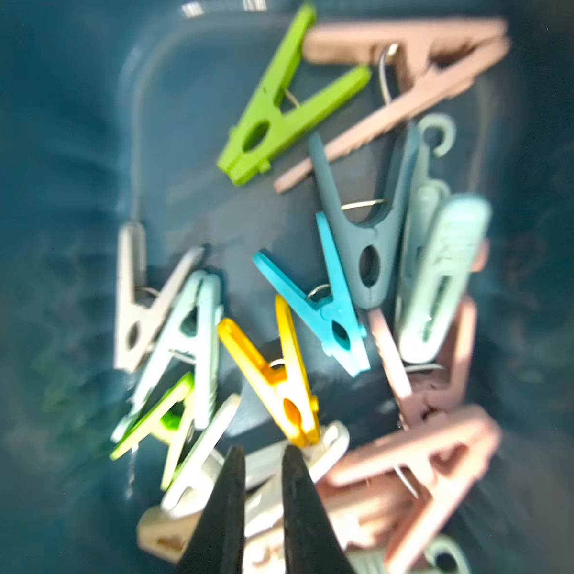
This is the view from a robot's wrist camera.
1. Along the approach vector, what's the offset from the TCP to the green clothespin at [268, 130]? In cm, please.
6
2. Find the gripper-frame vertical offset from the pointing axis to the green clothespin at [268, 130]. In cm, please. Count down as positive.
-8
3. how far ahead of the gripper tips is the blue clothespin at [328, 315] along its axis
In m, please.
0.03
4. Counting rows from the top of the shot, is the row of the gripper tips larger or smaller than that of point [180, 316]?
larger
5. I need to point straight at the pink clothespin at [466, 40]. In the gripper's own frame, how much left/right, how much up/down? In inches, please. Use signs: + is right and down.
[2, -4]
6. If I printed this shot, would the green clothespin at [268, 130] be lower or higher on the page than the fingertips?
higher
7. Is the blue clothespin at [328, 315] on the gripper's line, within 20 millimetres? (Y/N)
N
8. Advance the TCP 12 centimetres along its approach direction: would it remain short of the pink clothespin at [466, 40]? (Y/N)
N
